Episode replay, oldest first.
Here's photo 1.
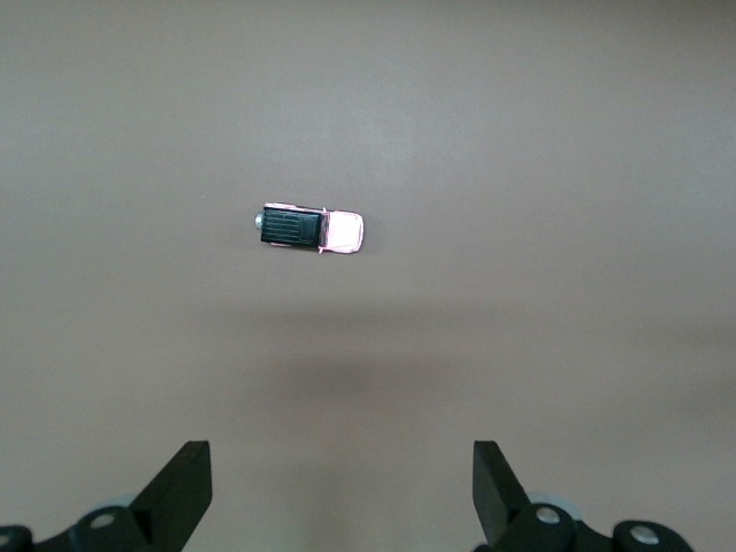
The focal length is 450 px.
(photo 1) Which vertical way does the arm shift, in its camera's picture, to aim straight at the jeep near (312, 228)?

Up.

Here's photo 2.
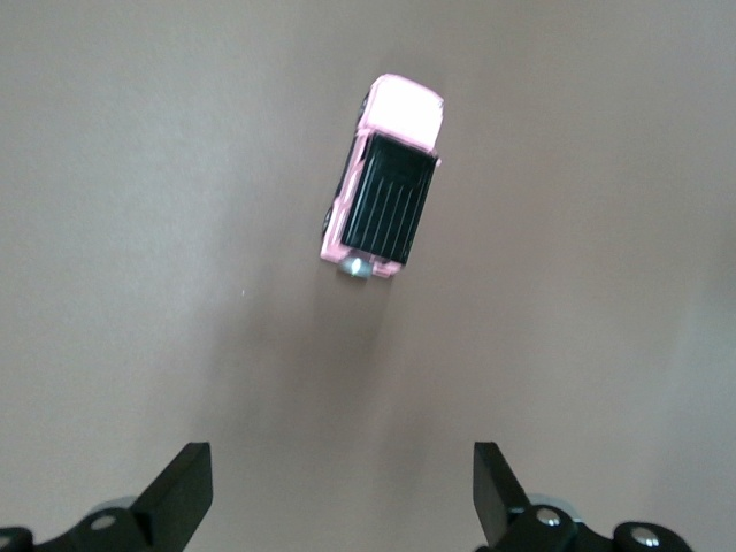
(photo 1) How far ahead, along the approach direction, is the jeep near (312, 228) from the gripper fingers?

39.3 centimeters.

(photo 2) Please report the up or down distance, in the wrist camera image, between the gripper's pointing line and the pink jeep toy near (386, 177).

Up by 11.4 centimeters.

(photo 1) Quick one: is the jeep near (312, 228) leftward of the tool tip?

Yes.

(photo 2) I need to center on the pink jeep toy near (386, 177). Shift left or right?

Right.

